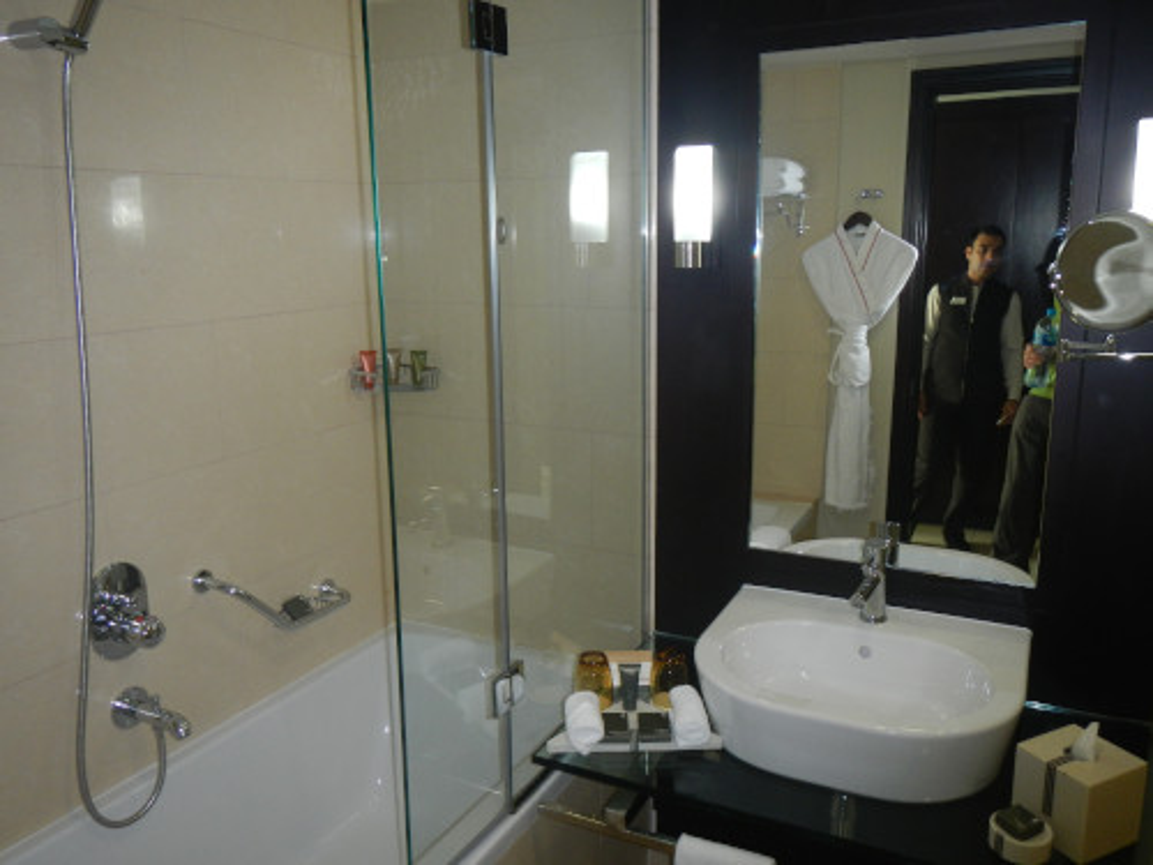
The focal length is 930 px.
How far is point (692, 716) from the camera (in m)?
1.729
